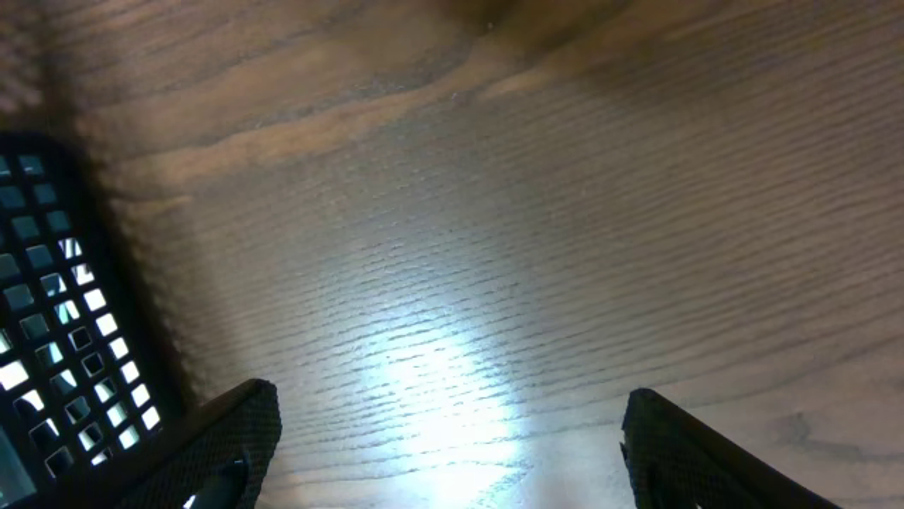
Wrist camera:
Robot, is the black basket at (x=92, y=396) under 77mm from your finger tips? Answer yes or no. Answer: no
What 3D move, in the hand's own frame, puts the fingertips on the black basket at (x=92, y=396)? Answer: 146mm to the left; 60mm down; 72mm forward
